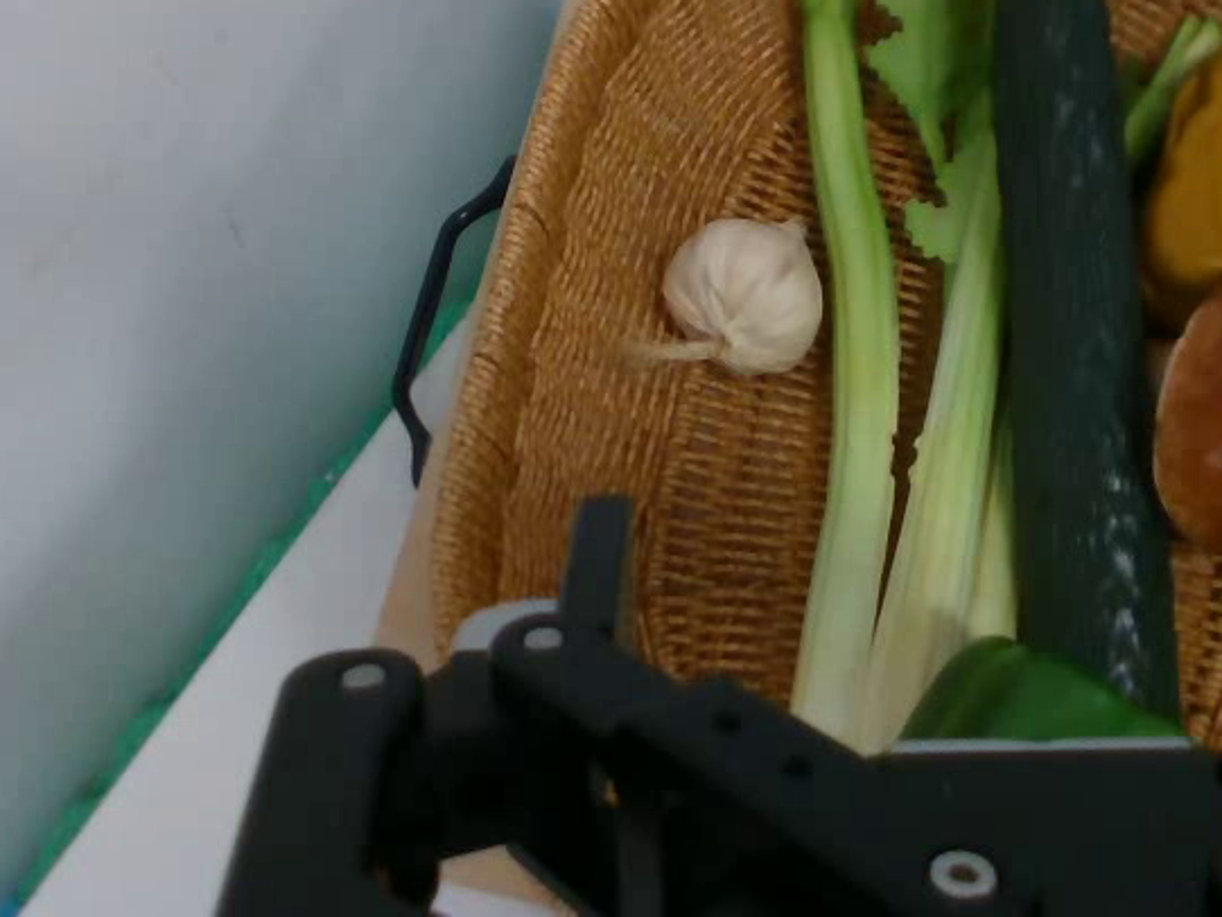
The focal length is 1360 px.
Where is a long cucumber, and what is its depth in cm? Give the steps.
Location: (1080, 308)
Edge pixels: (1007, 280), (1136, 271)
Size in the image = sqrt((1136 - 1007)^2 + (280 - 271)^2) = 129 px
Real size ≈ 3.4 cm
Depth = focal length * real size / size in the image = 1360 * 3.4 / 129 = 35.8 cm
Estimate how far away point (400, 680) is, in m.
0.129
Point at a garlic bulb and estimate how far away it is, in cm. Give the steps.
Location: (746, 290)
Edge pixels: (662, 284), (823, 305)
Size in the image = sqrt((823 - 662)^2 + (305 - 284)^2) = 162 px
Real size ≈ 5.0 cm
Depth = focal length * real size / size in the image = 1360 * 5.0 / 162 = 42.0 cm
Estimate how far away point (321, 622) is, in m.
0.457
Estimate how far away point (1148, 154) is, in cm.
42.1
